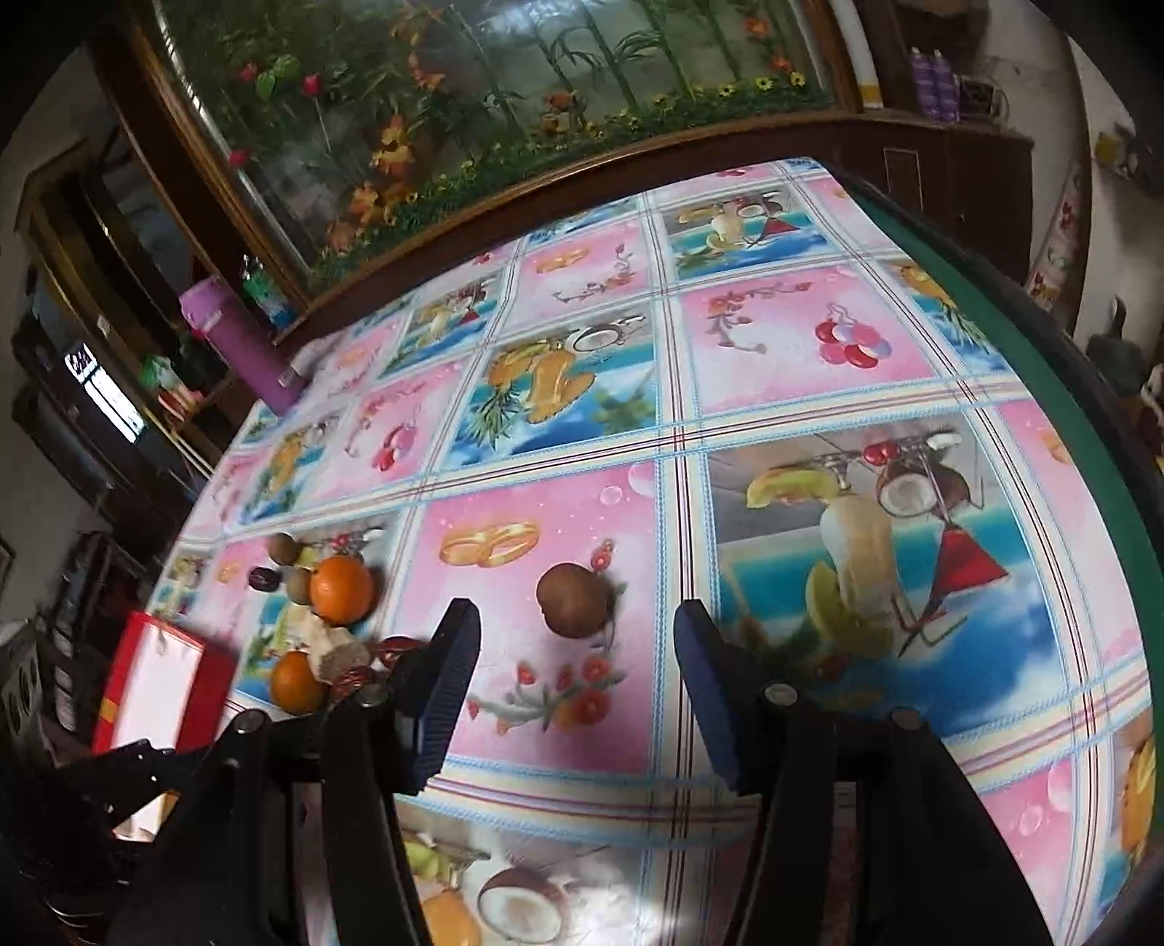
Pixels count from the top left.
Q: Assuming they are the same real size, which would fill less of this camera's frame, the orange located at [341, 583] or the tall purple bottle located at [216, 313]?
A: The tall purple bottle
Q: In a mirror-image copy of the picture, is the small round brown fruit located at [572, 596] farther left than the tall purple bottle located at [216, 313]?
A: Yes
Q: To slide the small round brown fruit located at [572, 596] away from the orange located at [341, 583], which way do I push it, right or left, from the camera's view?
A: Right
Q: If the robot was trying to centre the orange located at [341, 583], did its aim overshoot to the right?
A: Yes
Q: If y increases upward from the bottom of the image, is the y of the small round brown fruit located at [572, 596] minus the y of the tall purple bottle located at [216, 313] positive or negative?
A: Negative
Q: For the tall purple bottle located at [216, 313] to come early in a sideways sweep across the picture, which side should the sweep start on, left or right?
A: Left
